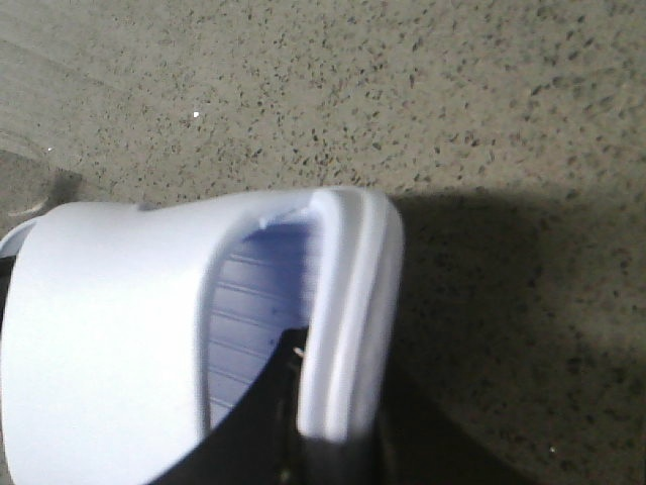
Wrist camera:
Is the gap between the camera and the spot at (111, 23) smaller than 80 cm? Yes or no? Yes
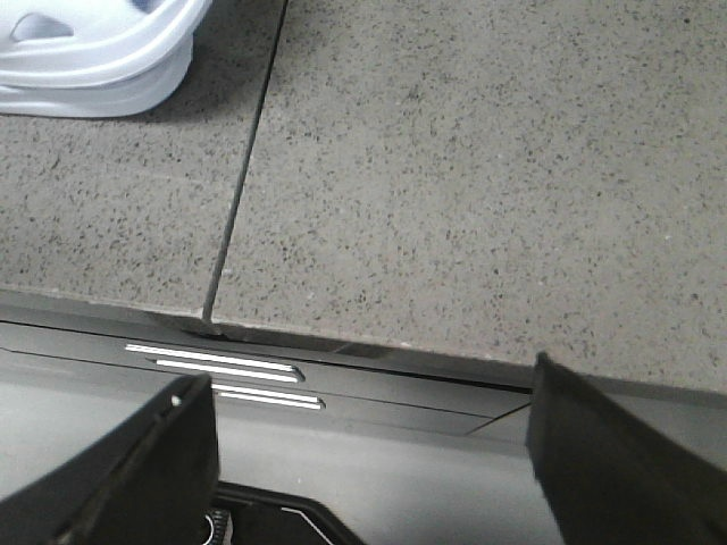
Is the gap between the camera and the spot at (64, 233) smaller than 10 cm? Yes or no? No
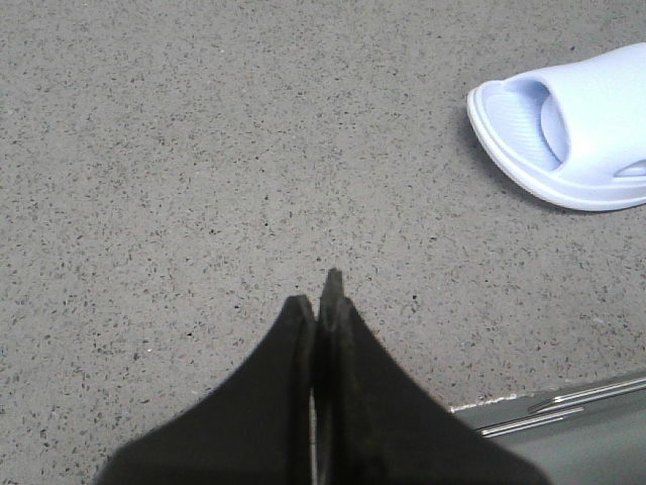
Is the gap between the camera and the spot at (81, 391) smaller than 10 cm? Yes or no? No
